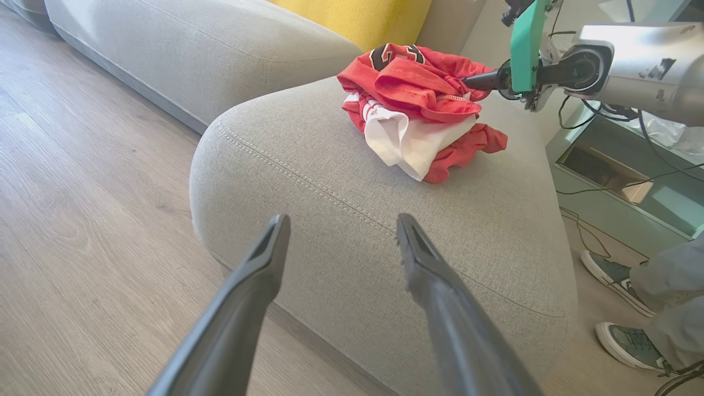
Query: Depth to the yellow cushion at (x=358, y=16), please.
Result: 944 millimeters.
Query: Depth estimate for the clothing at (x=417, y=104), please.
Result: 291 millimeters.
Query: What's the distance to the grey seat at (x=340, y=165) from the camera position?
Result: 330 millimeters.
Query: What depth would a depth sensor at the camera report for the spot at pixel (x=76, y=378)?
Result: 357 millimeters.
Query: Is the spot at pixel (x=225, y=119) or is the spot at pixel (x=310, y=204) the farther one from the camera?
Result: The spot at pixel (x=225, y=119).
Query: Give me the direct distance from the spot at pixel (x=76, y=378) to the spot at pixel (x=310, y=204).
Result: 429 millimeters.
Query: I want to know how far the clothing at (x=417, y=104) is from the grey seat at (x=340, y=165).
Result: 112 millimeters.
